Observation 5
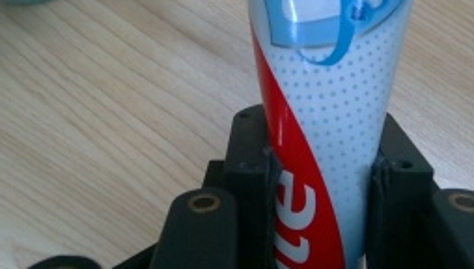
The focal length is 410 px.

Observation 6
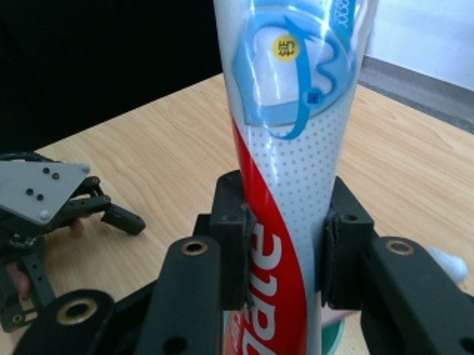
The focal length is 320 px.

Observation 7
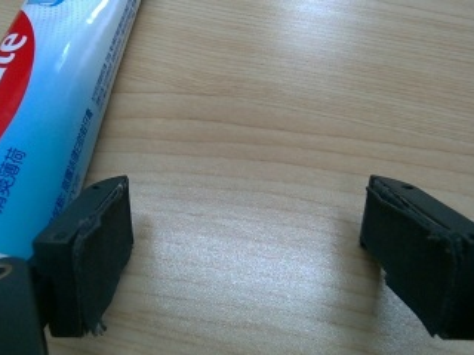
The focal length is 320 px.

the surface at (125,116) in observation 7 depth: 13 centimeters
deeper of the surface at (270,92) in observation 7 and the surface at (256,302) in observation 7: The surface at (270,92) in observation 7
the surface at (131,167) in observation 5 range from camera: 19 centimeters
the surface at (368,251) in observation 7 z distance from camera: 11 centimeters
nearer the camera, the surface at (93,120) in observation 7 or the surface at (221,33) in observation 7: The surface at (93,120) in observation 7
